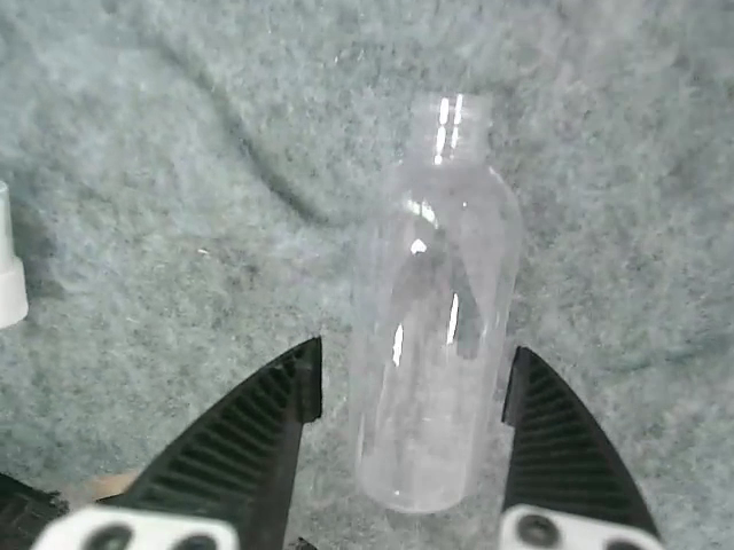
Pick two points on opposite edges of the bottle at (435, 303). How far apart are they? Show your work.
Actual size ≈ 5.2 cm
Edge pixels: (355, 290), (507, 316)
Size in the image = sqrt((507 - 355)^2 + (316 - 290)^2) = 154 px
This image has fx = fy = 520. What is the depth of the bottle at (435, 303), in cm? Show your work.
Distance from the camera = focal length * actual size / size in the image = 520 * 5.2 / 154 = 17.6 cm
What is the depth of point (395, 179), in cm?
15.6
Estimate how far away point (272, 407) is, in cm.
10.8
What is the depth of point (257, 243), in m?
0.16
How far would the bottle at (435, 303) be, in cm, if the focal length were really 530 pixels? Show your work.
Distance from the camera = focal length * actual size / size in the image = 530 * 5.2 / 154 = 17.9 cm
